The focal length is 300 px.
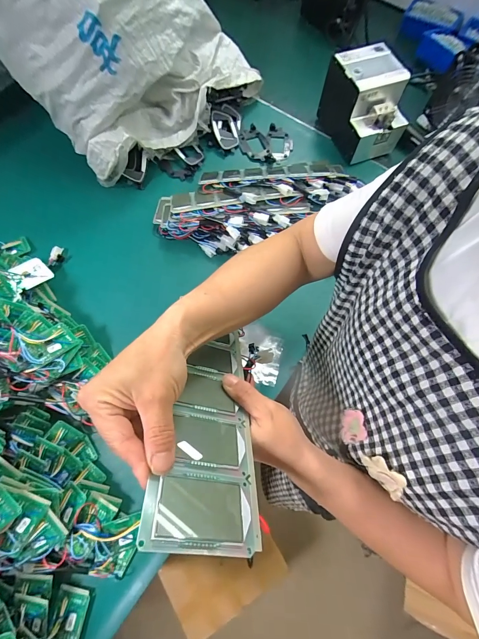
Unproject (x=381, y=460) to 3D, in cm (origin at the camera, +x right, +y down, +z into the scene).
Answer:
(11.9, 11.9, 25.0)

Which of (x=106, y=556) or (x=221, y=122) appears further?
(x=221, y=122)

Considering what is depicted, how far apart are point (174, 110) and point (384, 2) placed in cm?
75.3

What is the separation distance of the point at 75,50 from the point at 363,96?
0.565m

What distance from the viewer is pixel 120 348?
0.581 m

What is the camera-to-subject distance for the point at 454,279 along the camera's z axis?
0.701 ft

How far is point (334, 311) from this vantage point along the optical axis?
0.355 metres

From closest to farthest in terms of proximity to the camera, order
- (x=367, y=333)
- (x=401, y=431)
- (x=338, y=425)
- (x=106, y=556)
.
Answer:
(x=401, y=431)
(x=367, y=333)
(x=338, y=425)
(x=106, y=556)

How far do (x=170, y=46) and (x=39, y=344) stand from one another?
24.23 inches

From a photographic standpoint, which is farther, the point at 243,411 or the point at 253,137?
the point at 253,137

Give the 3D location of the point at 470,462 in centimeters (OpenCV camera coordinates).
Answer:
(15.3, 9.5, 19.7)

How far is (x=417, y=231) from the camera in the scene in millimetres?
235

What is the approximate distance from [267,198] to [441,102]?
537 millimetres

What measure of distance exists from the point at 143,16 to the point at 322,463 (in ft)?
2.530

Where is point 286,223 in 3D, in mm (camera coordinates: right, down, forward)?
(96, -195, 600)

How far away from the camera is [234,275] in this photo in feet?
0.962

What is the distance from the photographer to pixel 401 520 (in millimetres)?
266

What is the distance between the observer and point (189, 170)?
72.5 centimetres

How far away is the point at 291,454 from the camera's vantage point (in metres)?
0.262

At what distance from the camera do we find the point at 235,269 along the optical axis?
0.974ft

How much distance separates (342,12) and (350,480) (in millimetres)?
1202

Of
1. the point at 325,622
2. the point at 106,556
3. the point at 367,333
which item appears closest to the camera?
the point at 367,333
